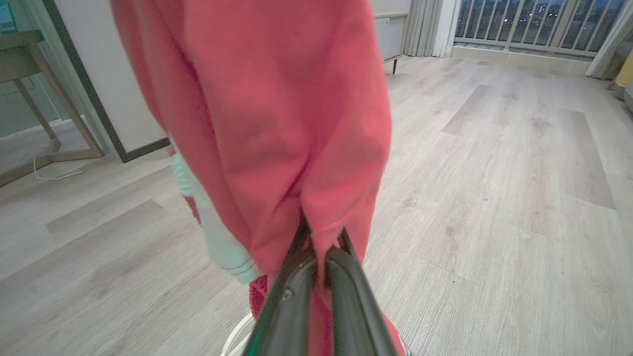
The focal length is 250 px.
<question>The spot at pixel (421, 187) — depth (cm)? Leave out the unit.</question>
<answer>103.1</answer>
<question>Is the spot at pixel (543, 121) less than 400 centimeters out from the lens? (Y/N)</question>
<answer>Y</answer>
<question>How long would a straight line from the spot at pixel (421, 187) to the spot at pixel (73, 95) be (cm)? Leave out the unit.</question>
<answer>159.5</answer>
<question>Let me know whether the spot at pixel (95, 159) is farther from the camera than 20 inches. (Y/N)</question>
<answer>Y</answer>
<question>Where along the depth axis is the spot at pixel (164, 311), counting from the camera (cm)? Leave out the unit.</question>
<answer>63.8</answer>
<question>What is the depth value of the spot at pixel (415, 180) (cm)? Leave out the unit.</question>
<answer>107.6</answer>
